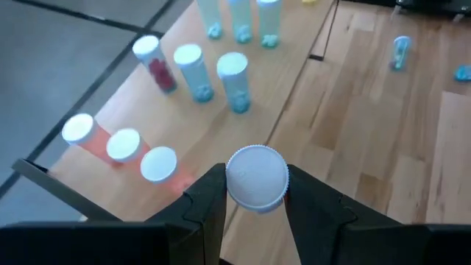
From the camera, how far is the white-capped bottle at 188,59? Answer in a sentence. In camera coordinates, the white-capped bottle at 188,59 has a depth of 210mm.
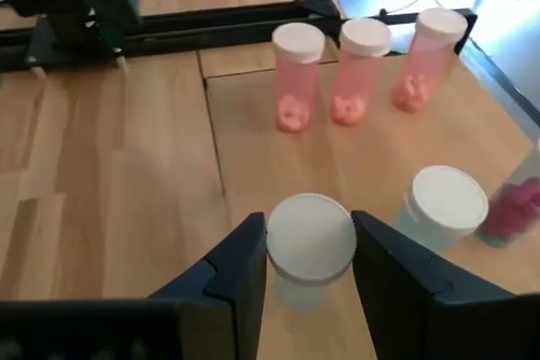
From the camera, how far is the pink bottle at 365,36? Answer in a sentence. In camera coordinates, the pink bottle at 365,36 has a depth of 180mm.
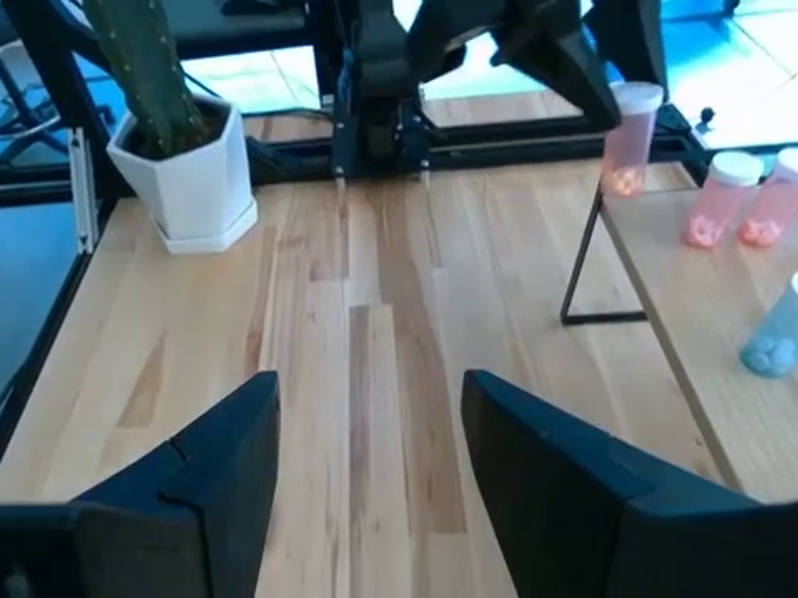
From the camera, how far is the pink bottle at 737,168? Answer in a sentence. In camera coordinates, the pink bottle at 737,168 has a depth of 322mm.
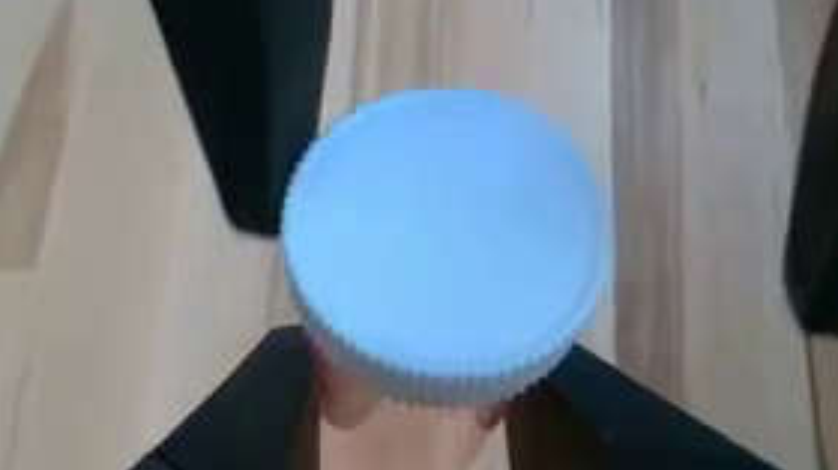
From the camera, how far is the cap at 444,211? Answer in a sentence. In camera coordinates, the cap at 444,211 has a depth of 75mm.
